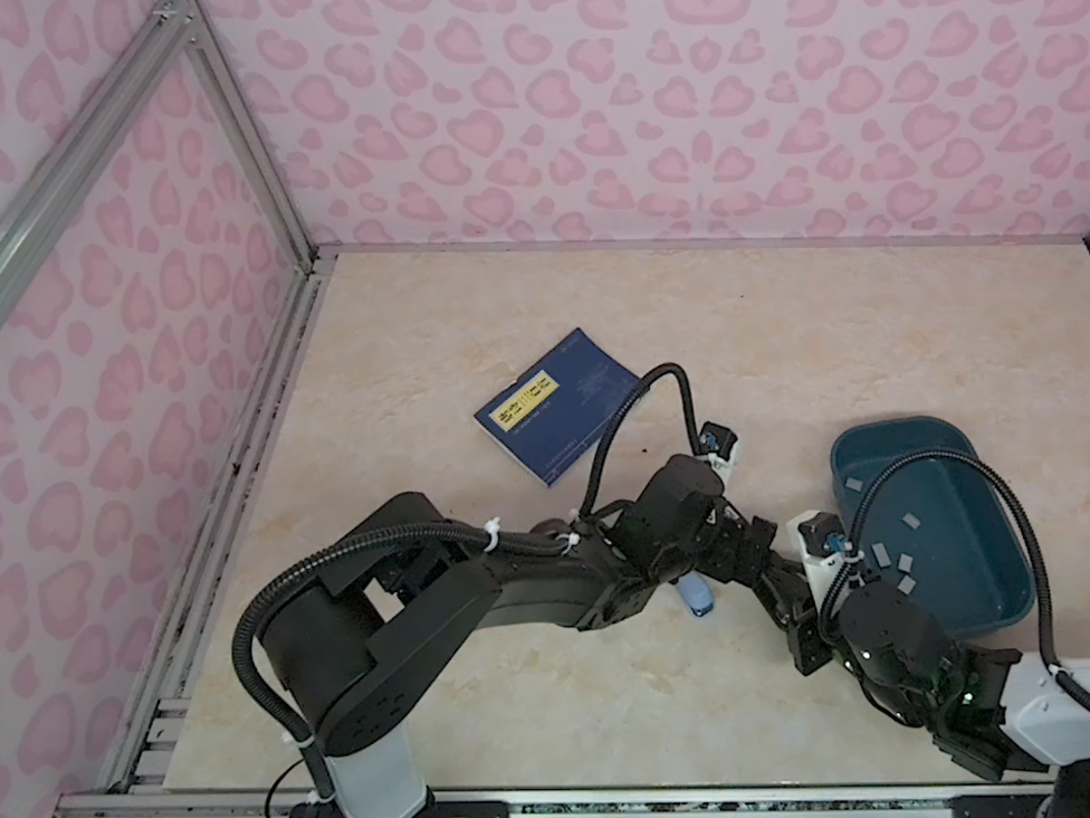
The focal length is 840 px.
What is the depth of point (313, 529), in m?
0.956
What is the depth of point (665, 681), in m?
0.845
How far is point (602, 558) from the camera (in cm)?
67.1
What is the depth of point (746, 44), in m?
1.029
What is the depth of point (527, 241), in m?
1.264
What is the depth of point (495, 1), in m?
0.983
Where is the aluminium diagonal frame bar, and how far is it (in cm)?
(0, 273), 67.3 cm
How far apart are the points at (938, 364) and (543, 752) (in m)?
0.665
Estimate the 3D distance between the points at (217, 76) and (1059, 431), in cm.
111.8
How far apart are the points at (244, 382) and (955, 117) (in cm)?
101.5
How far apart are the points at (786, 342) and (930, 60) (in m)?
0.400
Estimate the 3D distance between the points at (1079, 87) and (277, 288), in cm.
113.4
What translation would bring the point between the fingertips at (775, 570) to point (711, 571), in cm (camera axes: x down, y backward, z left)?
-0.7, 2.7, 6.7
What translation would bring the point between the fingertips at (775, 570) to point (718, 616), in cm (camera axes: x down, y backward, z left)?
5.9, -3.4, 5.6
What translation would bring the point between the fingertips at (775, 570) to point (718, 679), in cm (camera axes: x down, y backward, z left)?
10.8, 0.8, 5.9
